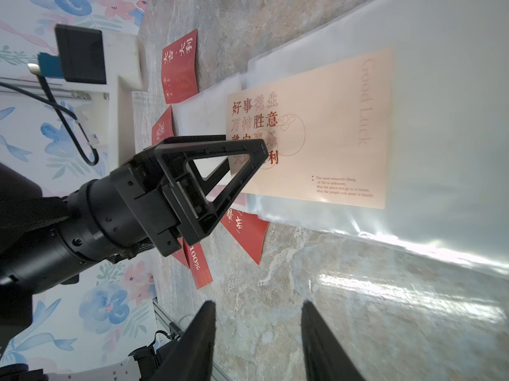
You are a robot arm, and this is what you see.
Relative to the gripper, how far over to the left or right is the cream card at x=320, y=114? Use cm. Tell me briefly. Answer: Close to 4.4 cm to the right.
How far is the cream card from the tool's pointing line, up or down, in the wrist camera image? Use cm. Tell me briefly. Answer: Just 6.3 cm up.
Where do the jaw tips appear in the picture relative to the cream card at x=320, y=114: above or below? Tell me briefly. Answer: The jaw tips appear below the cream card at x=320, y=114 in the picture.
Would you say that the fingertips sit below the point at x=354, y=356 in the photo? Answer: No.
